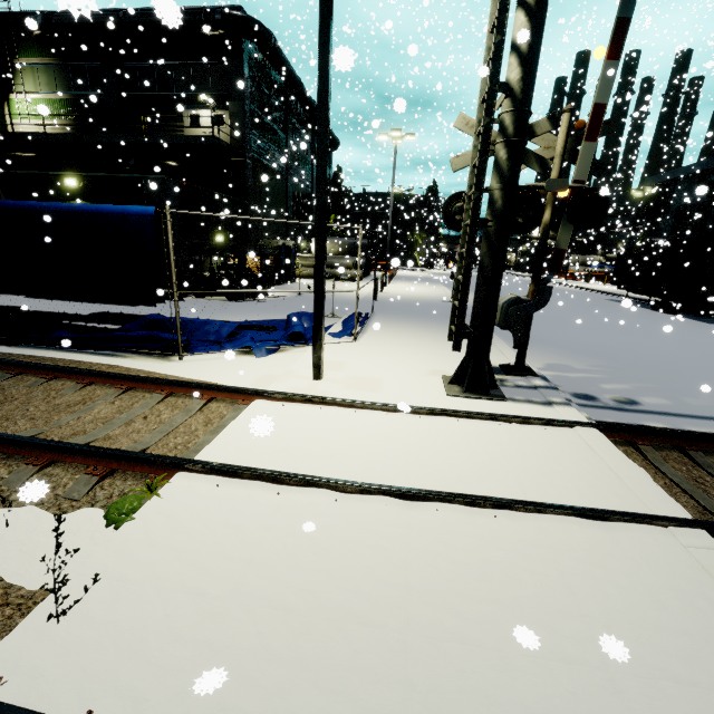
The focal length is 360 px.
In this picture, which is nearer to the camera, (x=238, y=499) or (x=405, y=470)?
(x=238, y=499)

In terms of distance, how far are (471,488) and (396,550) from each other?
1.29 metres

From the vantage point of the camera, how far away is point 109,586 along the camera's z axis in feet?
8.46

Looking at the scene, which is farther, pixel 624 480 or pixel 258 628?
pixel 624 480

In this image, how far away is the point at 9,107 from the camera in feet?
75.7

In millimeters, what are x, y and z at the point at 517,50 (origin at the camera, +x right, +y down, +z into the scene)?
(2342, -4480, 5223)

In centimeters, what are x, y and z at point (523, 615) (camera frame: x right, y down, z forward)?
(119, 185, 255)

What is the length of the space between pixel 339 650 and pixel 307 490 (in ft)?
5.24

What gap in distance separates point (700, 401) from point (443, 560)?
8194mm

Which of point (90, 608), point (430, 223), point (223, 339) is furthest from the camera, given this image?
point (430, 223)

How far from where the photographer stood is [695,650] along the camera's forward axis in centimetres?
238

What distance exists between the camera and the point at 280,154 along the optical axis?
27734 millimetres

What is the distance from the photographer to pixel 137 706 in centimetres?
194

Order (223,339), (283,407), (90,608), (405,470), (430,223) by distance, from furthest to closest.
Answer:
1. (430,223)
2. (223,339)
3. (283,407)
4. (405,470)
5. (90,608)

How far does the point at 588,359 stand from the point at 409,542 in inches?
386

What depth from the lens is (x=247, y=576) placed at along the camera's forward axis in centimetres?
273

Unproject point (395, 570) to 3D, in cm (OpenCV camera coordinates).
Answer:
(31, 171, 285)

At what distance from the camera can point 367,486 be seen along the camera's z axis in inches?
144

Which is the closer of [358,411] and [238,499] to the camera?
[238,499]

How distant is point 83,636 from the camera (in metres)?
2.26

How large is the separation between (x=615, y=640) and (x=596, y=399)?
6270 mm

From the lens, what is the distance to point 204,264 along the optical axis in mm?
19031

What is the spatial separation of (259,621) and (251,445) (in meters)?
2.31
